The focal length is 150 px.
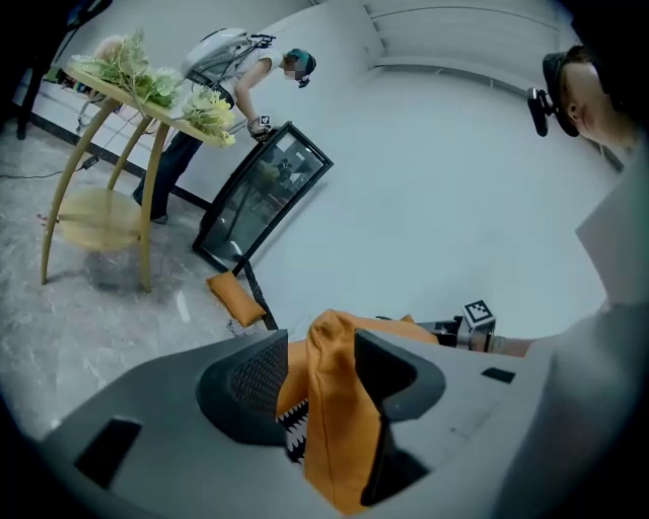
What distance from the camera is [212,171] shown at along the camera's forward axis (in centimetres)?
113.7

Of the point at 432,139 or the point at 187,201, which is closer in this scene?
the point at 432,139

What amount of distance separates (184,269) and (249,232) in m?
0.475

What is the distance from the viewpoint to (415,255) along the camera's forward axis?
0.603 meters

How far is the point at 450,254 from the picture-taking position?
1.733ft

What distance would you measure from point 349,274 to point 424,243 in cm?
37.1

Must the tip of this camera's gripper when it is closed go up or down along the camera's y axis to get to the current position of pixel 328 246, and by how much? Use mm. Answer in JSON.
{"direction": "up", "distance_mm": 107}

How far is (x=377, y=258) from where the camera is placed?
2.240ft

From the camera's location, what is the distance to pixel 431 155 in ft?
2.166

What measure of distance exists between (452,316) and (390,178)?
2.414ft

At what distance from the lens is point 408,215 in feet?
2.171

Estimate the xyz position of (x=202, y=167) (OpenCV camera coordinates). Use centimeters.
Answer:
(-110.8, -81.1, 105.8)

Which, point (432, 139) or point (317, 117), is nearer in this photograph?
point (432, 139)

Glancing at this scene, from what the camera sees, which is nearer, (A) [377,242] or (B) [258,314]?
(A) [377,242]

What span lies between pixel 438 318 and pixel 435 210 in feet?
1.562

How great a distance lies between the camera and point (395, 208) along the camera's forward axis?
701mm

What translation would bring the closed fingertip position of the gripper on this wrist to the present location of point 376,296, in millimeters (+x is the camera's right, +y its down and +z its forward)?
(224, 123, 529)

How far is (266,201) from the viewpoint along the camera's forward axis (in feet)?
2.930

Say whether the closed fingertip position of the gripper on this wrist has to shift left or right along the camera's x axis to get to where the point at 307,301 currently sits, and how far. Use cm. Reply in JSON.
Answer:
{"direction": "left", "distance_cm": 9.6}

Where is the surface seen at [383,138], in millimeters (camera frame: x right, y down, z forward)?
(407, -804, 846)

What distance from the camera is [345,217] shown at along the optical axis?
0.833m

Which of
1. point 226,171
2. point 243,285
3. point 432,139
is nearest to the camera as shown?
point 432,139

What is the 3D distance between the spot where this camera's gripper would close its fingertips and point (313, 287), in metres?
0.714

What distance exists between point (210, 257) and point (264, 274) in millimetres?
403

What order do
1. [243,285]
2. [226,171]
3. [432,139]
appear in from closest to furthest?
[432,139]
[243,285]
[226,171]

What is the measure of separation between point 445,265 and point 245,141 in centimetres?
177.2

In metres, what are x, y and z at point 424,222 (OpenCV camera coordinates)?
(0.458, -0.155, 0.616)
